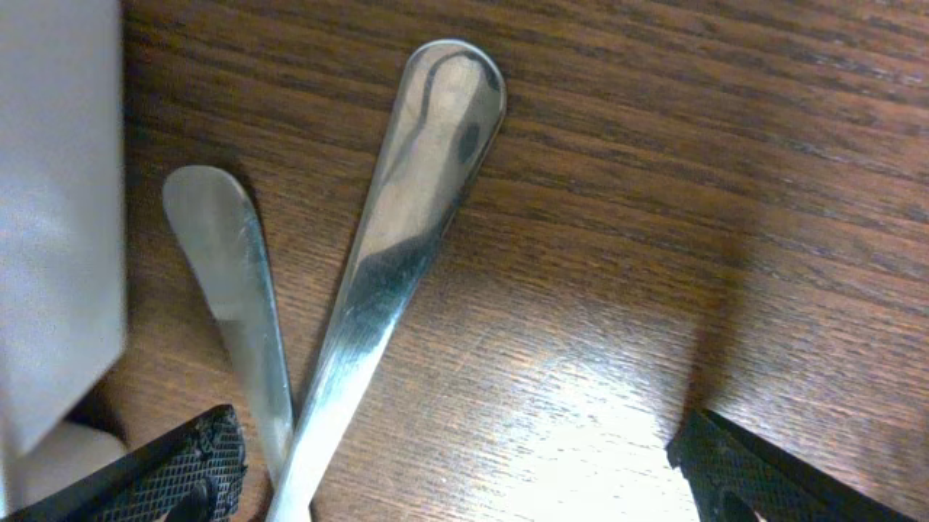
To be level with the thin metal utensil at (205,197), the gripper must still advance 0.7 in.
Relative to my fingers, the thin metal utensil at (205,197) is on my left.
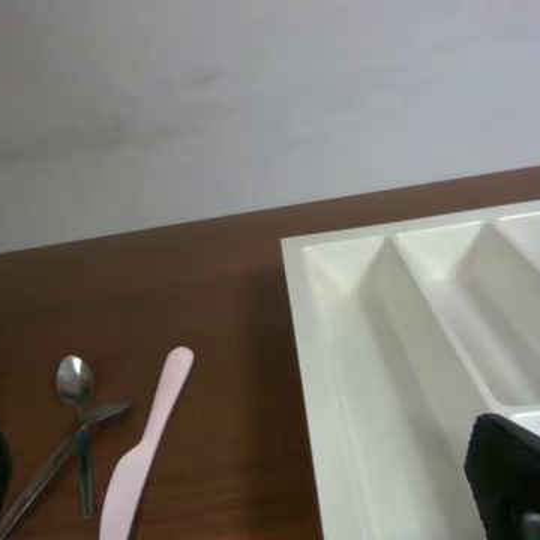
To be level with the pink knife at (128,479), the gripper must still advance 5.6 in.
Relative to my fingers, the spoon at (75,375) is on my left.
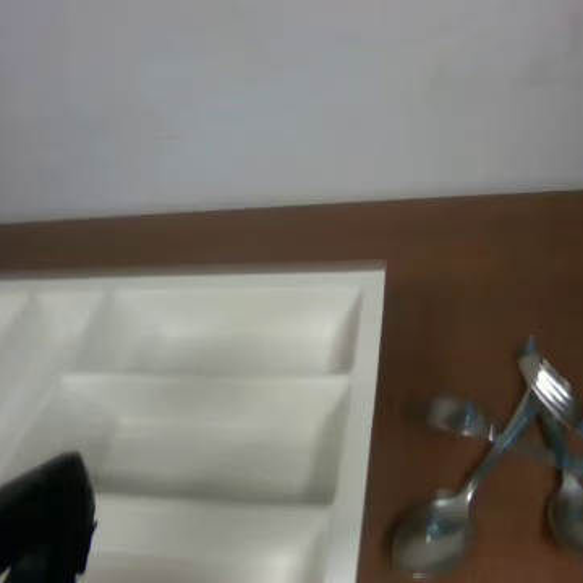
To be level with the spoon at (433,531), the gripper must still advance 6.3 in.
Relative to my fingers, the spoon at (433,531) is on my right.
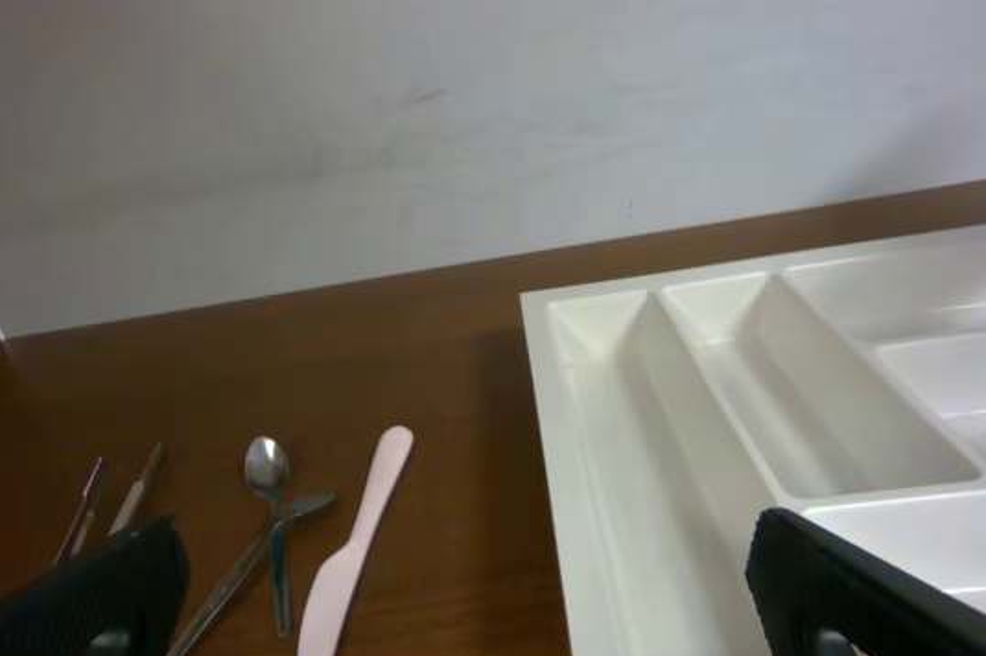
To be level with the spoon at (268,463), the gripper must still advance 8.9 in.
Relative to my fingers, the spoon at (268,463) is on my left.
